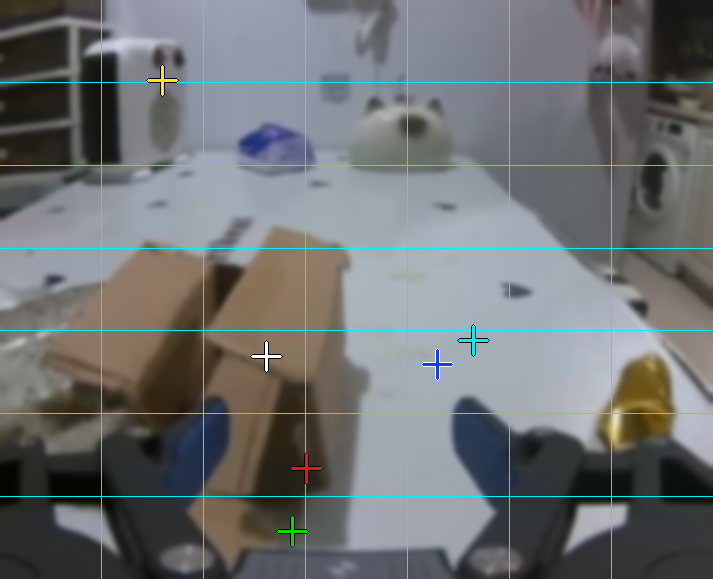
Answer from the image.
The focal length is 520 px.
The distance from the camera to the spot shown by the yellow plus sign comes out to 78 cm.
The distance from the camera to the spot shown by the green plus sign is 19 cm.
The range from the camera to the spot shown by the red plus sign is 21 cm.
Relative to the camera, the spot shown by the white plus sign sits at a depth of 18 cm.
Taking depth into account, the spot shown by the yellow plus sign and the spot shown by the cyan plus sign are 71 cm apart.
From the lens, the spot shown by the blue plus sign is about 31 cm away.
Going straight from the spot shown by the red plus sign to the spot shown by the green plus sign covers 3 cm.
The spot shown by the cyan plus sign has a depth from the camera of 33 cm.
